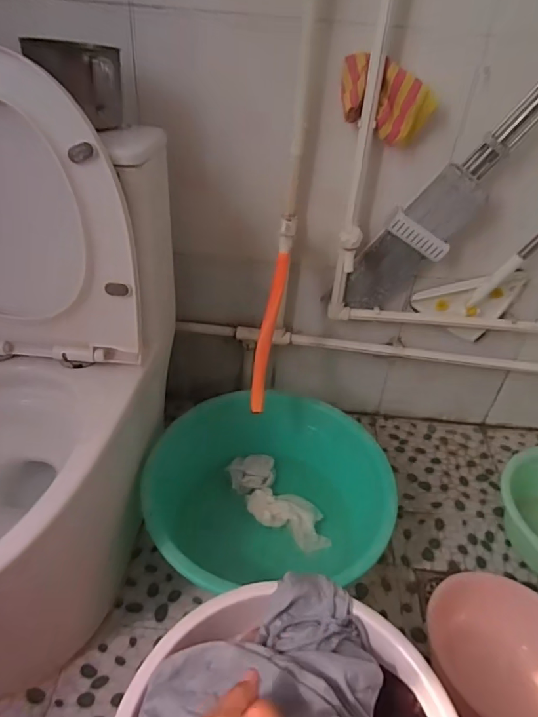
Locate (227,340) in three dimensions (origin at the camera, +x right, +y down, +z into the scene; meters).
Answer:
(-0.103, -0.045, 1.174)

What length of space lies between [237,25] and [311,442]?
30.45 inches

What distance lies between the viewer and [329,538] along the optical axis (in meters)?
0.947

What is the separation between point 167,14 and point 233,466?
0.839 meters

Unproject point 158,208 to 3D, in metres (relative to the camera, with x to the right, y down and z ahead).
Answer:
(-0.184, -0.251, 0.793)

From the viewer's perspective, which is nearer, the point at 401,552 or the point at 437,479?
the point at 401,552

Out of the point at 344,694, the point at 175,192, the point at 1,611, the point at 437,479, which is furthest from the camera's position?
the point at 437,479

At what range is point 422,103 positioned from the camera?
768 millimetres

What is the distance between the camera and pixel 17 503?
0.746m

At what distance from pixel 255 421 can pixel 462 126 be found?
0.689m

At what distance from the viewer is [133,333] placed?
2.441ft

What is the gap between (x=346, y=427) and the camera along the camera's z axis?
0.987 m

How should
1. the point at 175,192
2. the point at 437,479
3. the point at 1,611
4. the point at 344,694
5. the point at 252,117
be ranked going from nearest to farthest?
the point at 344,694, the point at 1,611, the point at 252,117, the point at 175,192, the point at 437,479

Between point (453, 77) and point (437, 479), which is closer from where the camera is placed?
point (453, 77)

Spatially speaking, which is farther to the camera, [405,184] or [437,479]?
[437,479]

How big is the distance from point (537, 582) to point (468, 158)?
2.598 ft

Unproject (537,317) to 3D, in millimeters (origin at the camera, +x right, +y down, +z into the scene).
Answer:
(568, -87, 1008)

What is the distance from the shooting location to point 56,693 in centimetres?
72.5

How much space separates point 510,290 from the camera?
970 mm

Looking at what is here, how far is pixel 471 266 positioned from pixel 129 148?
0.668 m

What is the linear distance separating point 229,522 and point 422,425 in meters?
0.541

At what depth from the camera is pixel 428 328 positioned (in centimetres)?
105.0

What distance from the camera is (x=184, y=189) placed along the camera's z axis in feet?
3.087
